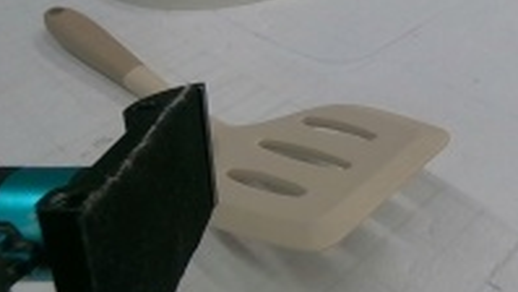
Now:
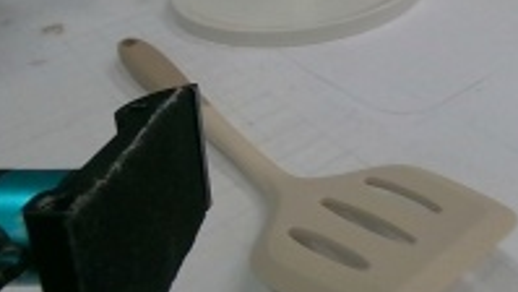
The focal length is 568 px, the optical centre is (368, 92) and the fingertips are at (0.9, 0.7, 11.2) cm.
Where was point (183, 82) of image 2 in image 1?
[115, 45]
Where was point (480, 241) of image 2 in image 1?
[413, 158]
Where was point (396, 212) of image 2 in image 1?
[332, 144]
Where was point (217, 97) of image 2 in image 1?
[152, 60]
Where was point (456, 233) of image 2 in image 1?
[389, 154]
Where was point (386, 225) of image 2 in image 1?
[322, 156]
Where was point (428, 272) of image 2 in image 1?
[362, 190]
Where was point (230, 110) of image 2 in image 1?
[166, 71]
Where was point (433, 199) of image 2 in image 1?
[367, 128]
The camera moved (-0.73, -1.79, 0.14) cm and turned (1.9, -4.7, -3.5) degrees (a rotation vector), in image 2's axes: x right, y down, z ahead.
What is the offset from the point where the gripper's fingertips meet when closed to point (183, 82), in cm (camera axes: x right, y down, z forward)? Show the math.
In image 1: (115, 45)
Lens distortion: small
Without the rotation = (115, 45) rotated by (-1.9, 4.7, 3.5) degrees = (172, 52)
Shift in y = 52 - 82 = -30 px
Pixels from centre = 52 - 92 = -40 px
Depth = (focal length × move down - pixels from centre × move ahead) / shift = (568 × (-1.79) - (-40) × 0.14) / (-30) = (-1016.72 - (-5.6)) / (-30) = -1011.12 / (-30) = 33.7 cm
Right of the camera = (x - centre x) × depth / focal length = (183 - 368) × 33.7 / 568 = -11.0 cm
Down from the camera = (y - centre y) × depth / focal length = (82 - 92) × 33.7 / 568 = -0.6 cm
Offset = (right, down, depth) - fingertips = (-11.0, -0.6, 33.7) - (0.9, 0.7, 11.2) = (-11.9, -1.3, 22.5) cm
Between the fingers? no
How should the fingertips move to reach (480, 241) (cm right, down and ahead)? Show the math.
In image 1: (413, 158)
Lens distortion: small
Without the rotation = (413, 158) rotated by (-1.9, 4.7, 3.5) degrees = (456, 182)
Shift in y = 182 - 241 = -59 px
Pixels from centre = 182 - 92 = 90 px
Depth = (focal length × move down - pixels from centre × move ahead) / shift = (568 × (-1.79) - 90 × 0.14) / (-59) = (-1016.72 - 12.6) / (-59) = -1029.32 / (-59) = 17.4 cm
Right of the camera = (x - centre x) × depth / focal length = (480 - 368) × 17.4 / 568 = 3.4 cm
Down from the camera = (y - centre y) × depth / focal length = (241 - 92) × 17.4 / 568 = 4.6 cm
Offset = (right, down, depth) - fingertips = (3.4, 4.6, 17.4) - (0.9, 0.7, 11.2) = (2.5, 3.9, 6.2) cm
Between the fingers? no
